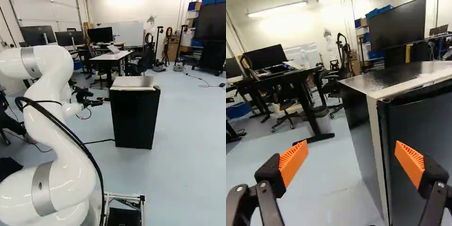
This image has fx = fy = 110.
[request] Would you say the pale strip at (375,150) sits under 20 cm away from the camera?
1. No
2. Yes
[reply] 1. No
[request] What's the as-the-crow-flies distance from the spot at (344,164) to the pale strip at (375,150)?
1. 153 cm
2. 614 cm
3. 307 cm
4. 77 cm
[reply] 4. 77 cm
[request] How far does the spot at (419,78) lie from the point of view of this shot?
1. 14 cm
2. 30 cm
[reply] 2. 30 cm
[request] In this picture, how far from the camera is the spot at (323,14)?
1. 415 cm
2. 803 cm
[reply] 1. 415 cm
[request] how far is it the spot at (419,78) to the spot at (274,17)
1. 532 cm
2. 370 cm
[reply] 1. 532 cm
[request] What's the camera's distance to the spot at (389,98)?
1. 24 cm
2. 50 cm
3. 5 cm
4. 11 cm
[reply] 1. 24 cm
